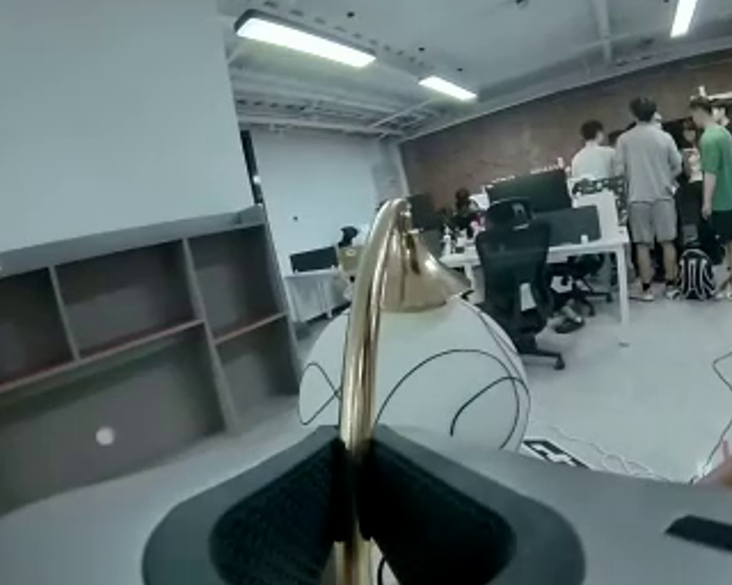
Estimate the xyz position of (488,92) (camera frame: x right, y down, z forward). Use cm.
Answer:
(173.5, -276.3, 422.0)

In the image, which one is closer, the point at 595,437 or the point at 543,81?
the point at 595,437

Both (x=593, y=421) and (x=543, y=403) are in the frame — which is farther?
(x=543, y=403)

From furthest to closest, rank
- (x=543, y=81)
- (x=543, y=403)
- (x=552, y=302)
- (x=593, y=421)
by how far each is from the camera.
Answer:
(x=543, y=81) → (x=552, y=302) → (x=543, y=403) → (x=593, y=421)

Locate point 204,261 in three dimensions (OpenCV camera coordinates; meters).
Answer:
(-0.443, -0.081, 0.888)

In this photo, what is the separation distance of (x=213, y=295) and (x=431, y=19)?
2.92 meters

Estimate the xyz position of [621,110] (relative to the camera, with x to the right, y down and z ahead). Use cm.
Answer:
(332.5, -227.6, 353.9)

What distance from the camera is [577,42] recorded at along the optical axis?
9.759ft

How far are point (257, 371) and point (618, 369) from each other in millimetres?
1975

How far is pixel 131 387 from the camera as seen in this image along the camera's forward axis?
0.73 meters

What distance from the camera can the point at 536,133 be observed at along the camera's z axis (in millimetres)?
4172

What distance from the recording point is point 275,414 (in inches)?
35.91

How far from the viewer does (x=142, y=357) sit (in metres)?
0.75

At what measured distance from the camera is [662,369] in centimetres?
161.7

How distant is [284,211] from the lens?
3.92 meters

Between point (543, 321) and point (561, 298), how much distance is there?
1.04 meters

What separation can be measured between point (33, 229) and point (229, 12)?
1946 millimetres

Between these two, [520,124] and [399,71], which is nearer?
[399,71]

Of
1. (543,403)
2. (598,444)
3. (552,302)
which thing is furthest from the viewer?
(552,302)

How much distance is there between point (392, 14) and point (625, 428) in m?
3.12

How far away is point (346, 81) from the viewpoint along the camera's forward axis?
3313 mm

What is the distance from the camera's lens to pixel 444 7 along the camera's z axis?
223.5 cm

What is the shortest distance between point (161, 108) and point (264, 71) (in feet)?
7.69
